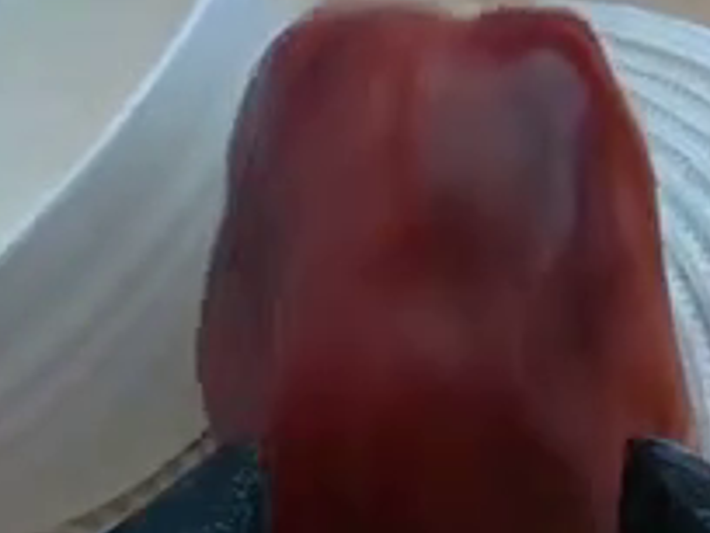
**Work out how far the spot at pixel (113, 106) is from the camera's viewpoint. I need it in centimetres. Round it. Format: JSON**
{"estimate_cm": 29}

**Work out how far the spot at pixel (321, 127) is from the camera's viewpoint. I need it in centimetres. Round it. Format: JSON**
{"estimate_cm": 13}

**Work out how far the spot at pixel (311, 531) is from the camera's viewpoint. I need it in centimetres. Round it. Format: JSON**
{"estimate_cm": 11}

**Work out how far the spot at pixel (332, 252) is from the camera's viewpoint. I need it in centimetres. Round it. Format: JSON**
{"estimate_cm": 12}

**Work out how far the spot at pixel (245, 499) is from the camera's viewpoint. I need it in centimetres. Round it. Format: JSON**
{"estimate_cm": 9}

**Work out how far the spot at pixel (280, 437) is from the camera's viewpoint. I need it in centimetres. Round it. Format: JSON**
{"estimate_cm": 11}

